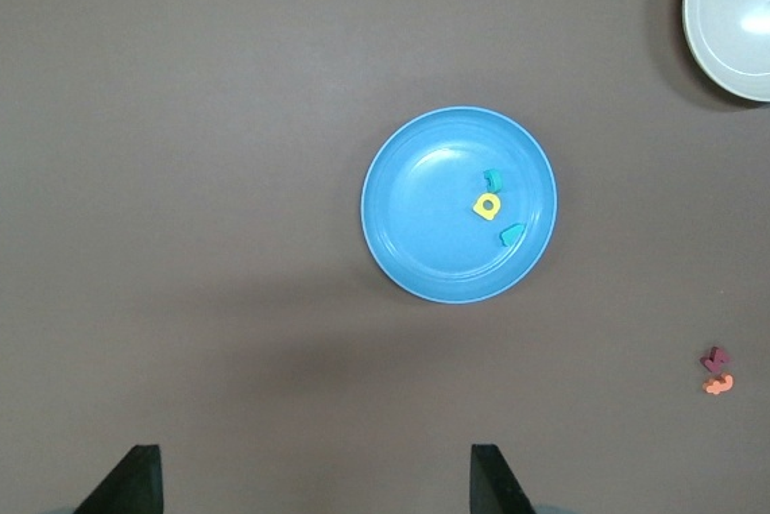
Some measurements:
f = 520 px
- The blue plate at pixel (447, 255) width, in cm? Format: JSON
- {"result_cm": 19.6}
